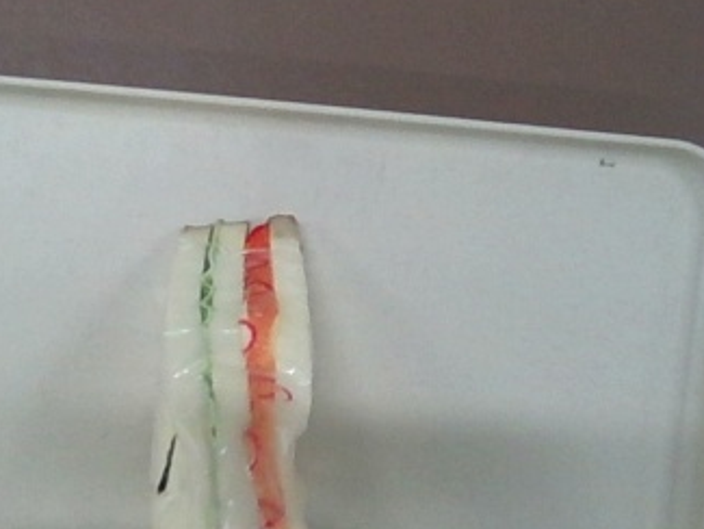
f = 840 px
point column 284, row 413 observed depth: 266 mm.
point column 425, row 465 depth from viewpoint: 334 mm.
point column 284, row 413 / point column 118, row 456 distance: 90 mm.
